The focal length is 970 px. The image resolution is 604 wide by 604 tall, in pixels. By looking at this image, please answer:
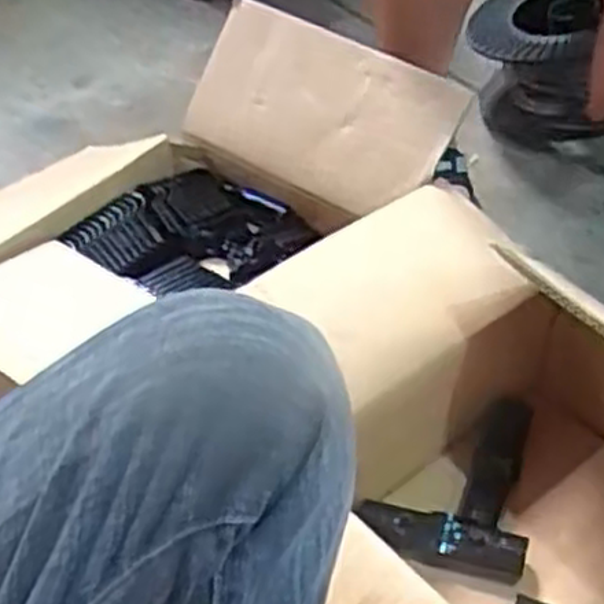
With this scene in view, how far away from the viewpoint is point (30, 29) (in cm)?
152.2

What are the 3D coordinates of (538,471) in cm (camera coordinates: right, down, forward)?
(19.7, 14.2, 79.4)

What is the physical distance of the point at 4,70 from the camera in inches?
54.85

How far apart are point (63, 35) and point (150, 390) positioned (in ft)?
4.053

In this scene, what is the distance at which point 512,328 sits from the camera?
719 mm

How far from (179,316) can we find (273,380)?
49mm

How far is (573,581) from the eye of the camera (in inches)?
28.41

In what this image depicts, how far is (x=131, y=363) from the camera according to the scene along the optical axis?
0.384 m

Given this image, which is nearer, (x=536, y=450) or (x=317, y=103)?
(x=536, y=450)

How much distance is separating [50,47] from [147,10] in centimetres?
16.9

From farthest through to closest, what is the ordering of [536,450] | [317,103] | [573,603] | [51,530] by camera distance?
1. [317,103]
2. [536,450]
3. [573,603]
4. [51,530]

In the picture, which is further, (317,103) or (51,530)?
(317,103)

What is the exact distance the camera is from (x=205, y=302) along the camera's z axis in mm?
398

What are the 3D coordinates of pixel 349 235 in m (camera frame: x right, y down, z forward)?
(0.039, -0.053, 0.791)

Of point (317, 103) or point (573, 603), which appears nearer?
point (573, 603)

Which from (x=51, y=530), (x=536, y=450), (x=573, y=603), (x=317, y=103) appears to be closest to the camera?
(x=51, y=530)

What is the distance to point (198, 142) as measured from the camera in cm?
98.3

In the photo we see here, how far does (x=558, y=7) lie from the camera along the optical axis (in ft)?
3.620

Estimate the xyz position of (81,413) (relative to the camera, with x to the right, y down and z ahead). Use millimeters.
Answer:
(-86, 44, 382)

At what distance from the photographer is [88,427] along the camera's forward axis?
14.87 inches

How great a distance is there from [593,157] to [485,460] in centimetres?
50.3

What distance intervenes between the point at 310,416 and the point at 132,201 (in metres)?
0.587

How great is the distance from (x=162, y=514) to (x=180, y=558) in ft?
0.062
